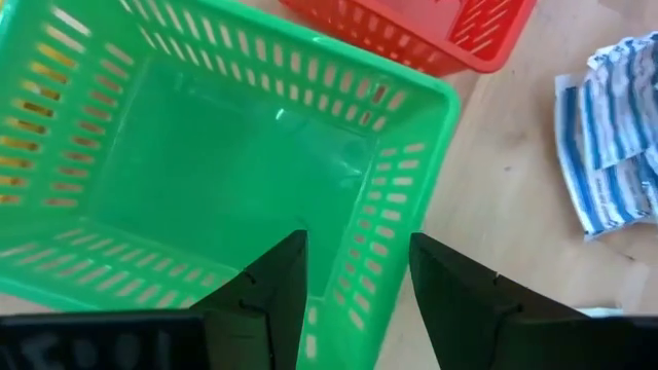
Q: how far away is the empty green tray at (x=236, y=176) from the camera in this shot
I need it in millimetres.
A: 164
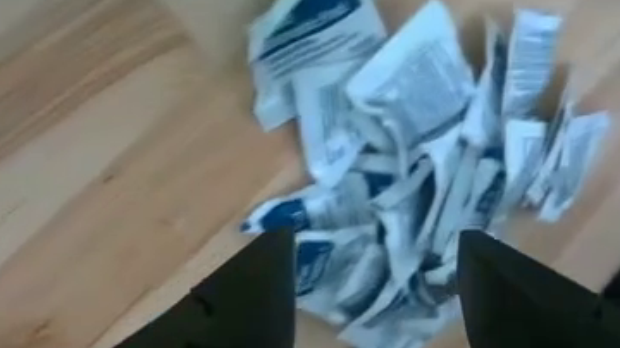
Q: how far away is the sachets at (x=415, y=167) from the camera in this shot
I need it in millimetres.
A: 199
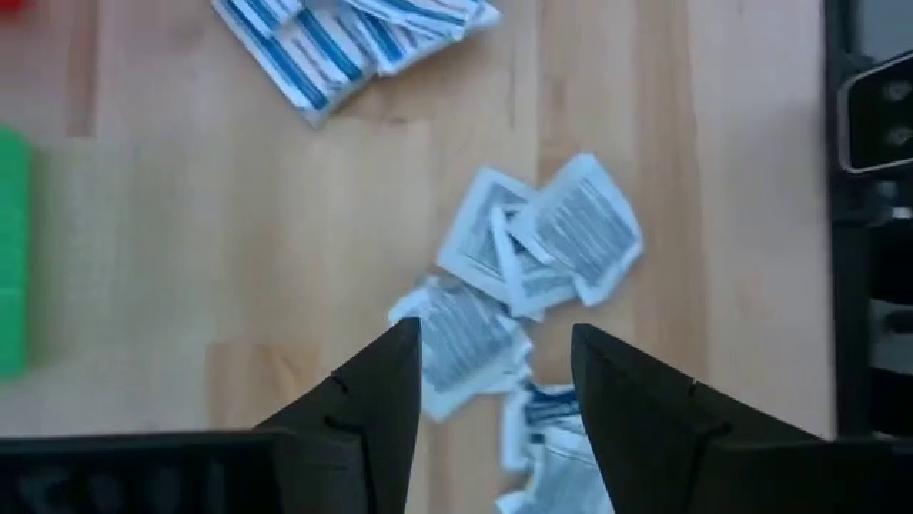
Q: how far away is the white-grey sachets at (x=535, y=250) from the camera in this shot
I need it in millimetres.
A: 190
